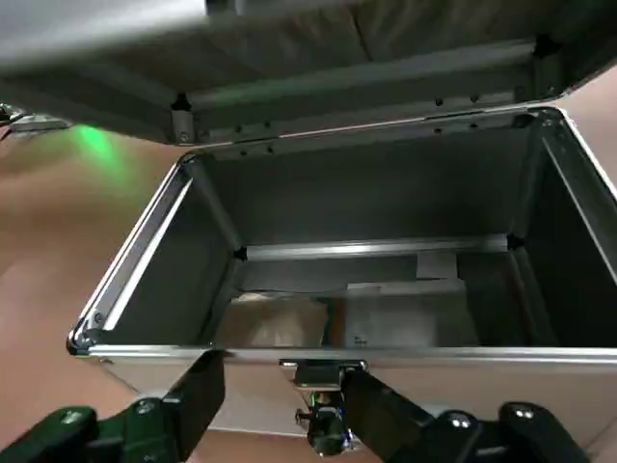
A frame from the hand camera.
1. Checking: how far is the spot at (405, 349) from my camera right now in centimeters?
13.8 centimetres.
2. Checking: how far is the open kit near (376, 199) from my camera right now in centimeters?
28.3 centimetres.
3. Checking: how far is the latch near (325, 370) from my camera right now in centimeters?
13.9 centimetres.
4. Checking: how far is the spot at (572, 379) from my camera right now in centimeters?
12.8 centimetres.
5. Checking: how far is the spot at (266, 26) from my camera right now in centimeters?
18.5 centimetres.
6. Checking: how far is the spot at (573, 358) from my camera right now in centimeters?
12.2 centimetres.
